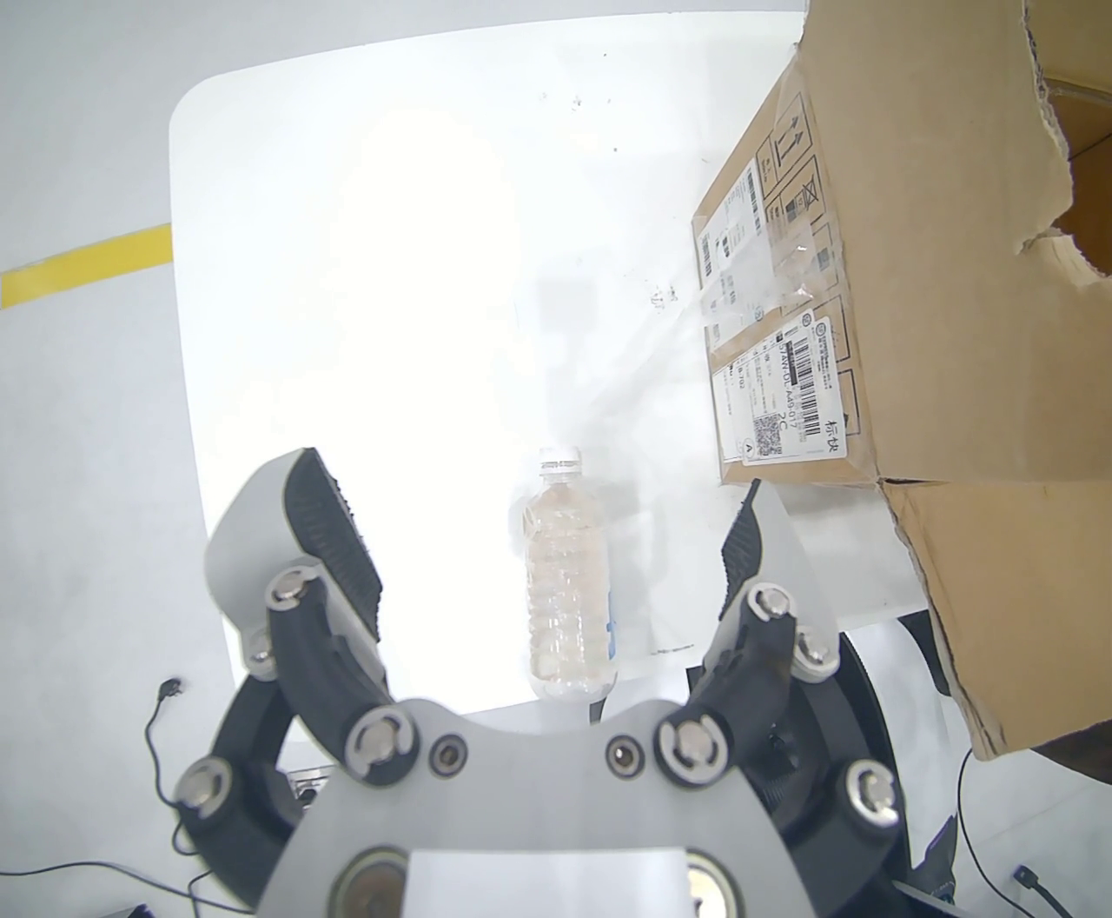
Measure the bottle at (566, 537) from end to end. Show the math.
True size ≈ 17.2 cm
Endpoints: (563, 447), (574, 701)
Apparent size = sqrt((574 - 563)^2 + (701 - 447)^2) = 254 px
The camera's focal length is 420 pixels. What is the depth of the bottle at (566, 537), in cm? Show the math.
Distance from the camera = focal length * true size / apparent size = 420 * 17.2 / 254 = 28.4 cm
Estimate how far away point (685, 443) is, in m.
0.354
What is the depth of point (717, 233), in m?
0.318
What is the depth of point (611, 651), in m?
0.288
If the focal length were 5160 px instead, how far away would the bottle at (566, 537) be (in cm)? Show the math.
Distance from the camera = focal length * true size / apparent size = 5160 * 17.2 / 254 = 349.4 cm
